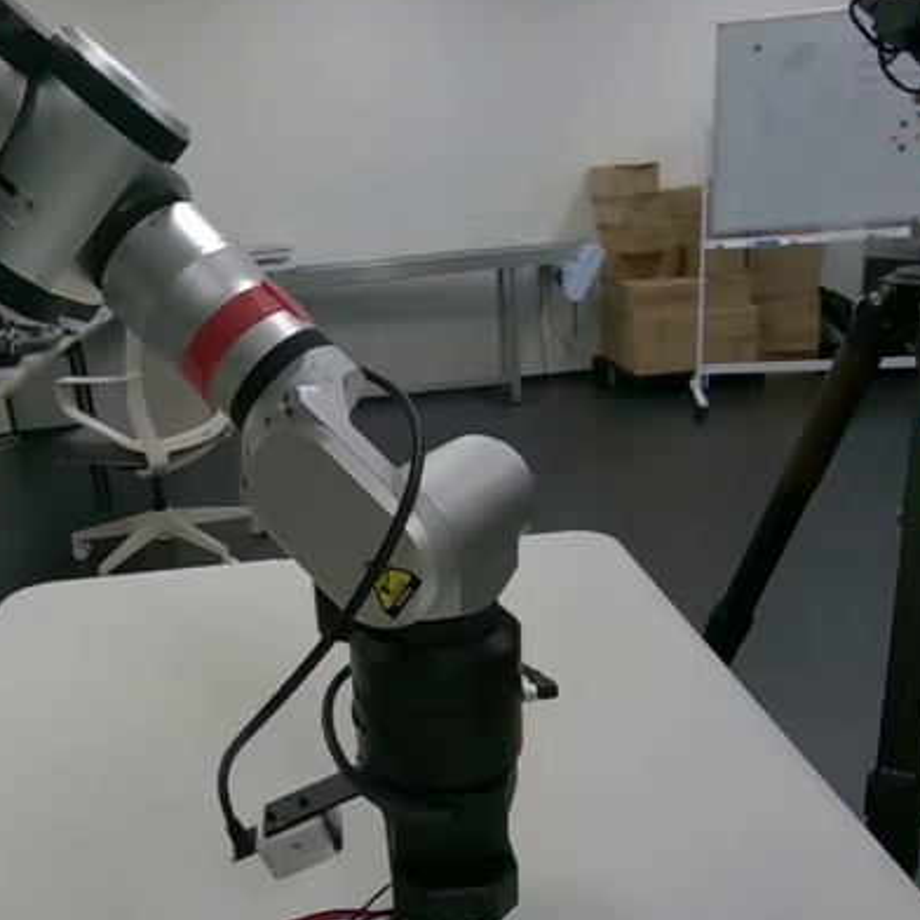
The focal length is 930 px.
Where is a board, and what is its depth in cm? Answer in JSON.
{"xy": [810, 118], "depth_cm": 420.8}
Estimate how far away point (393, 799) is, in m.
0.458
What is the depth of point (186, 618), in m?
1.004
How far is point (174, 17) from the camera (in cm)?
463.3
